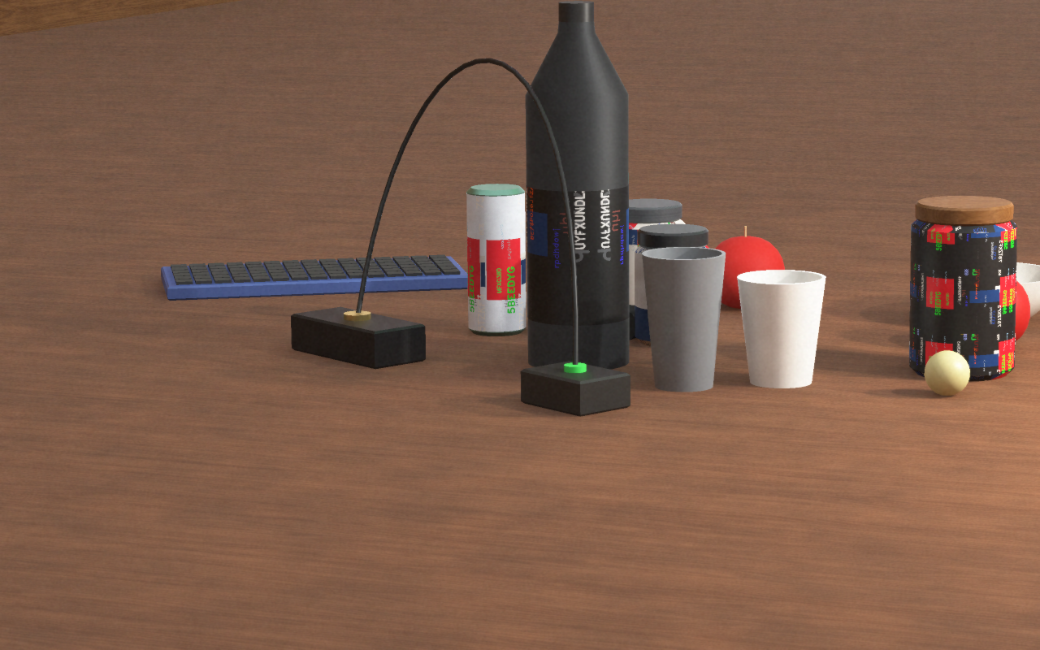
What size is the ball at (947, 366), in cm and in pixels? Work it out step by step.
True size: about 3.5 cm
Edge pixels: (947, 351), (947, 395)
Size in the image = 395 - 351 = 44 px
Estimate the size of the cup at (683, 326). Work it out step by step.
True size: about 12.5 cm
Edge pixels: (683, 247), (683, 392)
Size in the image = 392 - 247 = 145 px
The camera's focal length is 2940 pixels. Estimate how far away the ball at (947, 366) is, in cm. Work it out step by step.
Depth = focal length * true size / size in the image = 2940 * 3.5 / 44 = 233.9 cm
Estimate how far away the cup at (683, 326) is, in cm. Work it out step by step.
Depth = focal length * true size / size in the image = 2940 * 12.5 / 145 = 253.4 cm
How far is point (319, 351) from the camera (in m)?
2.58
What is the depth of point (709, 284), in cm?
239.7
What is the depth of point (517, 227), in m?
2.66
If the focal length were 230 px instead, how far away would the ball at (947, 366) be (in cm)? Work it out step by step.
Depth = focal length * true size / size in the image = 230 * 3.5 / 44 = 18.3 cm
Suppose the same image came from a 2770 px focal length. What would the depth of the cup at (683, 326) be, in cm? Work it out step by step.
Depth = focal length * true size / size in the image = 2770 * 12.5 / 145 = 238.8 cm
